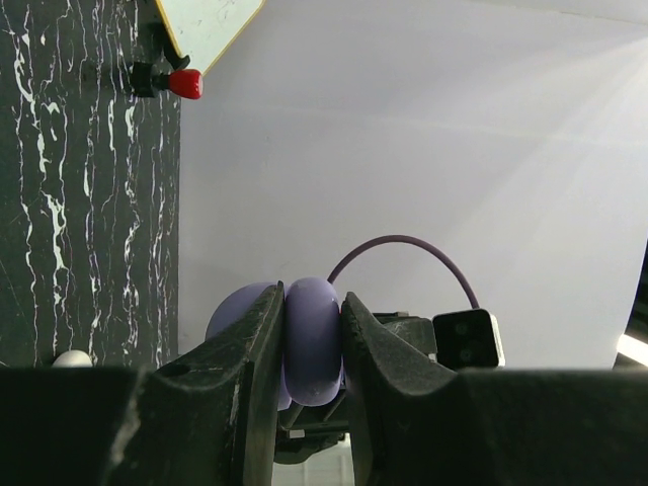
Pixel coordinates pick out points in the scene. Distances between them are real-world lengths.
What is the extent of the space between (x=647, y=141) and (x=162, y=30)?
36.50 inches

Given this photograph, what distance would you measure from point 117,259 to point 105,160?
0.373 feet

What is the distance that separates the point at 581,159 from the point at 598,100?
0.12 meters

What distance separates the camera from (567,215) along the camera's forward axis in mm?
800

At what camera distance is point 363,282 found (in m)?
0.79

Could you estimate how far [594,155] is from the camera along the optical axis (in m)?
0.79

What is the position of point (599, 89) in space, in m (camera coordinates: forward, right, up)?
(0.778, 0.562, 0.310)

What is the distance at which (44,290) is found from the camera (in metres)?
0.31

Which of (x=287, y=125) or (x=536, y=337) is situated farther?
(x=536, y=337)

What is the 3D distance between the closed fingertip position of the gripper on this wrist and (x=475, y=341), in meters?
0.17

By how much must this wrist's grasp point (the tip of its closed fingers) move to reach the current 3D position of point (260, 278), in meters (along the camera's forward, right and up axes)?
(0.633, -0.108, -0.047)

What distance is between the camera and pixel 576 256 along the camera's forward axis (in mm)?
812

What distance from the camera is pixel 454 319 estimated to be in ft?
0.92

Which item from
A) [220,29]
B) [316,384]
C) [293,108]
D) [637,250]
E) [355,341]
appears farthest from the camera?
[637,250]

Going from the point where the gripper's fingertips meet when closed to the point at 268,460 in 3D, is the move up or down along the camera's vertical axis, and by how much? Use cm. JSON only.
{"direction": "down", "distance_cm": 3.6}

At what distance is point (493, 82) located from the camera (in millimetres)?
764

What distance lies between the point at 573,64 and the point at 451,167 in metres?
0.32

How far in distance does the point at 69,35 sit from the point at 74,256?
0.19 metres

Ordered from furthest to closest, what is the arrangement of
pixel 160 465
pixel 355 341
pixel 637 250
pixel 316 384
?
pixel 637 250
pixel 316 384
pixel 355 341
pixel 160 465

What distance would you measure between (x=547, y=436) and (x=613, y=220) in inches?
38.55

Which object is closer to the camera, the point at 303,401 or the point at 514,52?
the point at 303,401

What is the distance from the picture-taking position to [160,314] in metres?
0.63

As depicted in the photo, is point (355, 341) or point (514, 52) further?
point (514, 52)

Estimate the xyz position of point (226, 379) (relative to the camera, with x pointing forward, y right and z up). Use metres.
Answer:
(0.067, -0.015, -0.022)

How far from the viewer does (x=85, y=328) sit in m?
0.38

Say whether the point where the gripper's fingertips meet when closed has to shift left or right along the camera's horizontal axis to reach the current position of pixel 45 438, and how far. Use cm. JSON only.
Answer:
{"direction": "left", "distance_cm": 1.9}

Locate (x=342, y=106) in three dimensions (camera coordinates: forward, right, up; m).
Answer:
(0.753, 0.049, 0.264)
